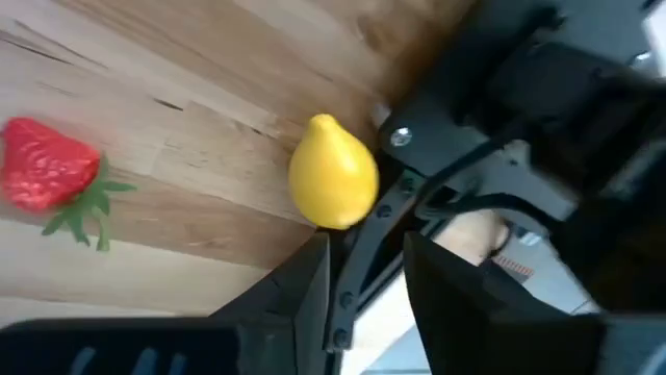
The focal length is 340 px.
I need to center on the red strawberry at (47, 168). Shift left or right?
left
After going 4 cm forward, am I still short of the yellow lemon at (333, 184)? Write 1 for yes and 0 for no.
1
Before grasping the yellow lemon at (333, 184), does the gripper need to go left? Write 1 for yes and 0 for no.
1
